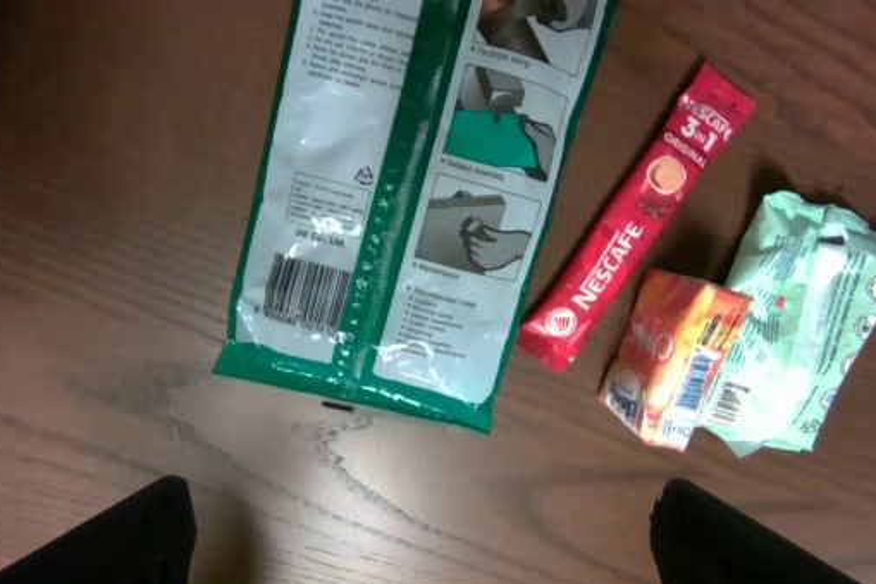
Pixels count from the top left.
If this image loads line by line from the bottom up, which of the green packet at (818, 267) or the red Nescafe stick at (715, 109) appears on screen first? The green packet.
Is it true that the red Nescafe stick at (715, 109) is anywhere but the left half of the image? Yes.
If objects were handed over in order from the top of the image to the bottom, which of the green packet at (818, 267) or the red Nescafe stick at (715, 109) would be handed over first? The red Nescafe stick.
